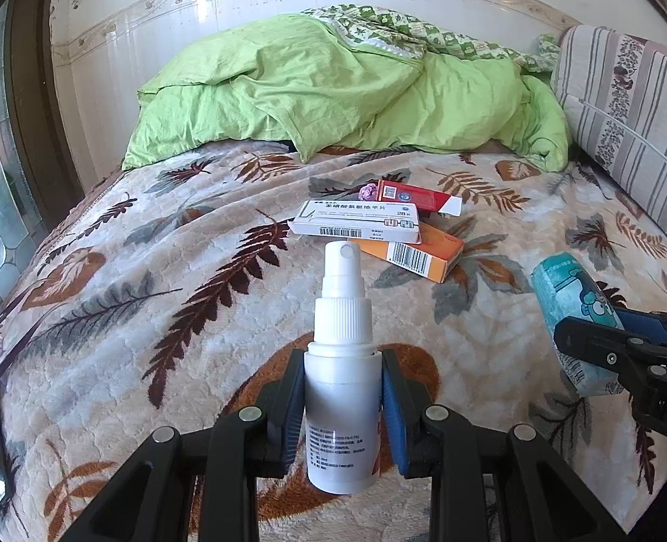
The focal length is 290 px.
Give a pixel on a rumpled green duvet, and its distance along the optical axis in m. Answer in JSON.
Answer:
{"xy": [346, 98], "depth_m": 0.471}

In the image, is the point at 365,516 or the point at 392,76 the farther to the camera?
the point at 392,76

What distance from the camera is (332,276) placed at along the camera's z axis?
0.109 meters

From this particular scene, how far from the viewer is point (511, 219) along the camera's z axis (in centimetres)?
32.3

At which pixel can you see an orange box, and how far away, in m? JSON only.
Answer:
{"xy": [415, 253], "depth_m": 0.244}

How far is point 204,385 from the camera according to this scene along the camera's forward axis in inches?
6.56

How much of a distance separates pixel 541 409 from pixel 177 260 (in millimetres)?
331

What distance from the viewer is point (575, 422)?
0.121 m

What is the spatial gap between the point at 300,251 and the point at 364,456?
0.209 metres

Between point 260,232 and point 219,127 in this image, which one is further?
point 219,127

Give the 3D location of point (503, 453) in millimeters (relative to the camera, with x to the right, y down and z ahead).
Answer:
(46, 49, 58)

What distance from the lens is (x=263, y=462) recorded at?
0.063 meters

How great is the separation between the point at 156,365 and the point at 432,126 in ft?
1.984

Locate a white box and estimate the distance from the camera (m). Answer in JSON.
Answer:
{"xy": [358, 220], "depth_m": 0.254}

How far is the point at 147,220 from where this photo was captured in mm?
370

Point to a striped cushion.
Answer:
(647,108)

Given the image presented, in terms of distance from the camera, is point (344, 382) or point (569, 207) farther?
point (569, 207)

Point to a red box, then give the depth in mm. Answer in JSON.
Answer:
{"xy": [415, 196], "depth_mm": 278}

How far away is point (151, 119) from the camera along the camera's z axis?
51.6 centimetres

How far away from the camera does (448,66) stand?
0.535m

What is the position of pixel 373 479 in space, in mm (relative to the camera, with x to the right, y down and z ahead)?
(15, 82, 94)

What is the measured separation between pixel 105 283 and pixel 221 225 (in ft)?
0.490

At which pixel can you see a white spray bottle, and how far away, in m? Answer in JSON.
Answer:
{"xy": [342, 394], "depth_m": 0.093}
